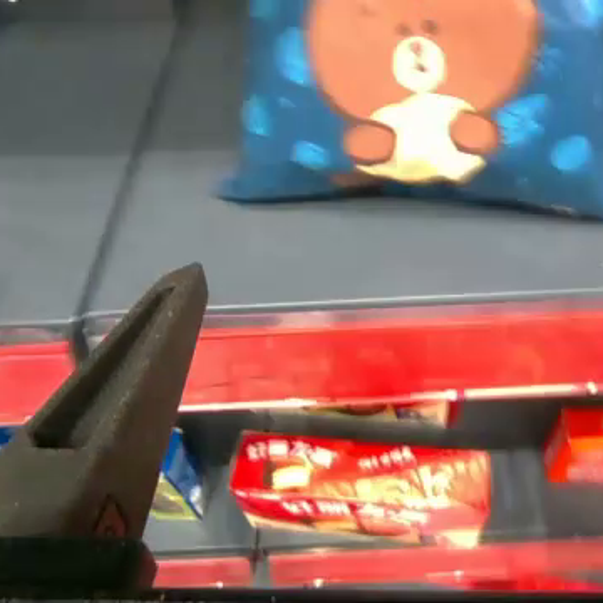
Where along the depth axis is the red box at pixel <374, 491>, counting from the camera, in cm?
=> about 52.8 cm
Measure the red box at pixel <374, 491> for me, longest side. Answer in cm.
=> about 25.1 cm
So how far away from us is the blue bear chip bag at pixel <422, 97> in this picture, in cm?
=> about 22.6 cm
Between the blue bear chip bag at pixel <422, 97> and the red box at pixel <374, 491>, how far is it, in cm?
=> about 40.3 cm
